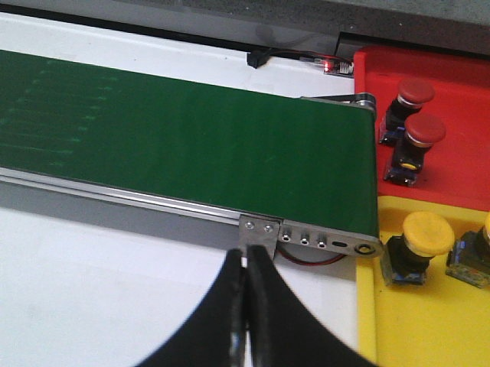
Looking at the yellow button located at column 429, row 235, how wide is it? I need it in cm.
3.7 cm
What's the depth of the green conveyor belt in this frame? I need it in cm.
34.1 cm
